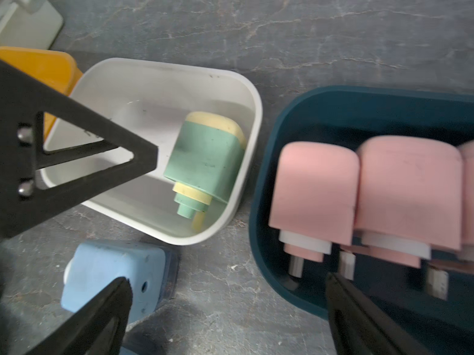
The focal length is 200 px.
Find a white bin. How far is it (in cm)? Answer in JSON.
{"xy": [144, 94], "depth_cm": 31.1}
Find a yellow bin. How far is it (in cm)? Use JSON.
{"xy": [51, 66], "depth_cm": 33.1}
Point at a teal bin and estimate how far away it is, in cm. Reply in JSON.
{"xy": [468, 328], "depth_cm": 16.0}
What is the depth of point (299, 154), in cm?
15.2
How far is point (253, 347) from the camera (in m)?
0.19
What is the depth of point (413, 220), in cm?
12.2
